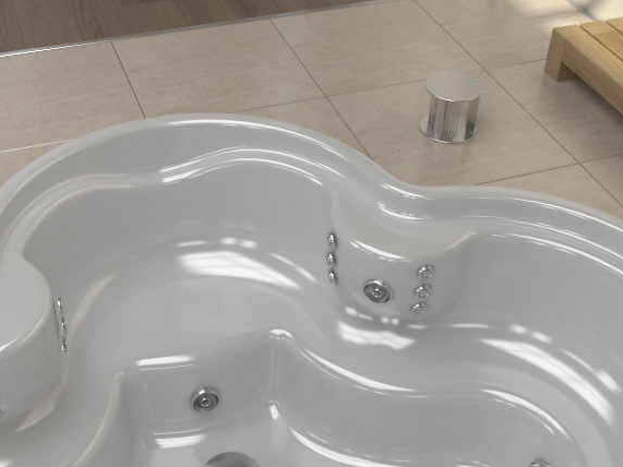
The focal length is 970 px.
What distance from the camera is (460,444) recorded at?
98.0 inches

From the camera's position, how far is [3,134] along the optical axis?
8.17 feet

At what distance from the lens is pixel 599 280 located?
7.47ft

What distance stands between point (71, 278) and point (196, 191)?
40 cm

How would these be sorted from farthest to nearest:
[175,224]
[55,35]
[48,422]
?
[55,35] → [175,224] → [48,422]

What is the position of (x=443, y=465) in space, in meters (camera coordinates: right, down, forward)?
(0.34, 0.60, 2.50)

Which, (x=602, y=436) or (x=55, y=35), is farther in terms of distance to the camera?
(x=55, y=35)

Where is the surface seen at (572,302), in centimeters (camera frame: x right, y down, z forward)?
(64, 17, 236)

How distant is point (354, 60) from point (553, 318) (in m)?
0.97

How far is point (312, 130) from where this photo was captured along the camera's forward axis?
252 centimetres

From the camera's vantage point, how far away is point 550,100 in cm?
271

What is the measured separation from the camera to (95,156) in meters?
2.47

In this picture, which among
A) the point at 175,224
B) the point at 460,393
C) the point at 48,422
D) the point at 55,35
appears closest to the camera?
the point at 48,422

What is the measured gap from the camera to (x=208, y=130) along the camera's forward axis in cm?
255

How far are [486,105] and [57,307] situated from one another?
127 cm

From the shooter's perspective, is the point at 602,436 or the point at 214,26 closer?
the point at 602,436

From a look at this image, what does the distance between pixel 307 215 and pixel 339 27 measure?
748 millimetres

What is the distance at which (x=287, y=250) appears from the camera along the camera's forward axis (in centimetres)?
266

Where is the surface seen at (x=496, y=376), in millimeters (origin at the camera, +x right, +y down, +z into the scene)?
(465, 359, 2426)

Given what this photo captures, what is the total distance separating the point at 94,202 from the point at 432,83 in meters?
0.92

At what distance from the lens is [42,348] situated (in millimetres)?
2064

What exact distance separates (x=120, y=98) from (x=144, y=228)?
36cm

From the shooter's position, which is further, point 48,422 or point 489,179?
point 489,179
